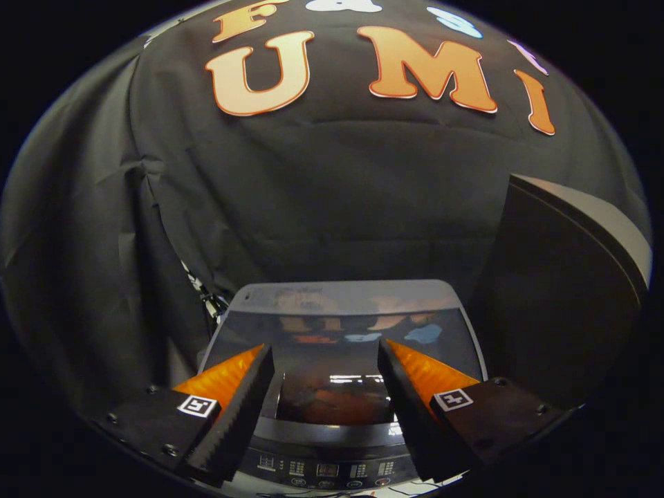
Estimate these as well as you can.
Going straight from the black cloth wall located at (317, 194) to point (331, 221) covers 9.4 cm.
The range from the camera to point (312, 243) is 64.2 cm.
Comparing how far point (424, 145) and point (465, 245) are from the camera, the nearer is point (424, 145).
